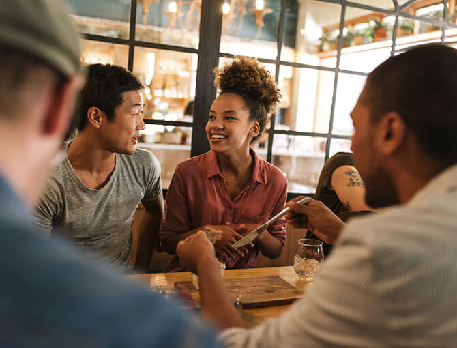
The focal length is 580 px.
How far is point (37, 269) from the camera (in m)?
0.792
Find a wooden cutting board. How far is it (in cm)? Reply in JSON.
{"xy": [252, 291], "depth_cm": 155.0}
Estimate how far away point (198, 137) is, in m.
2.542
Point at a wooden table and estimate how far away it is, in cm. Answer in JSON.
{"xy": [228, 274], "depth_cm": 166.4}
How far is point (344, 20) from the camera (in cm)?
274.3
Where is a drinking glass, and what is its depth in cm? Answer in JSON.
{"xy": [307, 258], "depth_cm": 161.9}
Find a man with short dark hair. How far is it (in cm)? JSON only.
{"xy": [105, 175], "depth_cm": 187.3}
